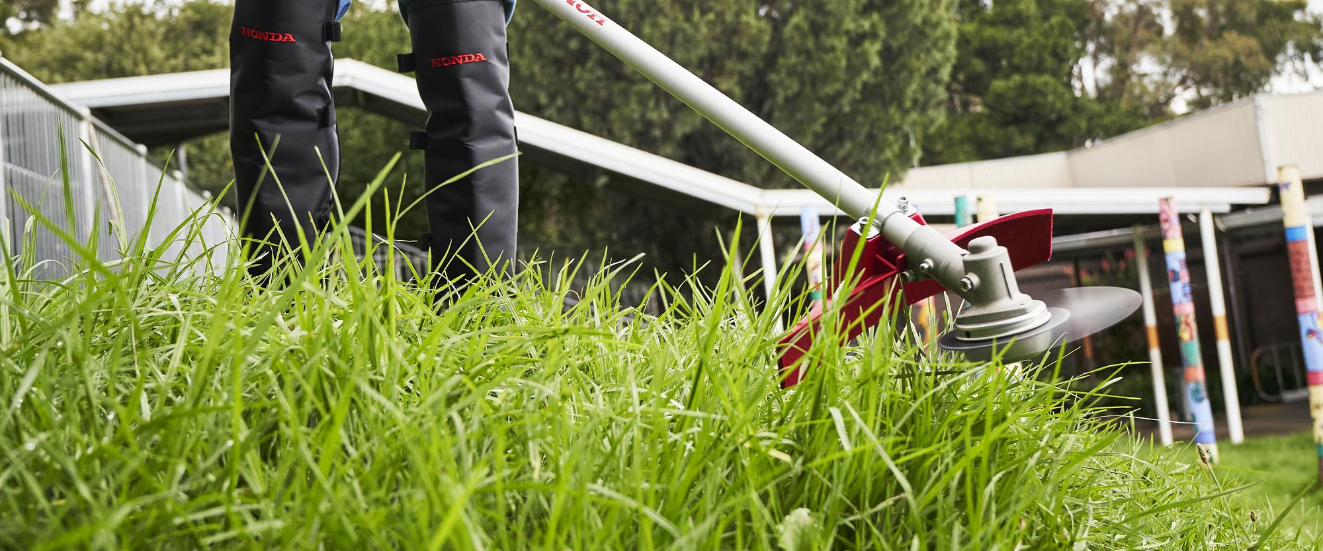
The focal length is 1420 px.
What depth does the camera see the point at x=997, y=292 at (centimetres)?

approx. 166.1 centimetres

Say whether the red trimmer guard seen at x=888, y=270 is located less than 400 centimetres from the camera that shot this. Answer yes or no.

yes

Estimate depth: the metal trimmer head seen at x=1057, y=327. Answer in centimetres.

approx. 165.4 centimetres

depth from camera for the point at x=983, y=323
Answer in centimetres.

approx. 165.6 centimetres

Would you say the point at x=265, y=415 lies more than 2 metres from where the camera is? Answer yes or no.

no

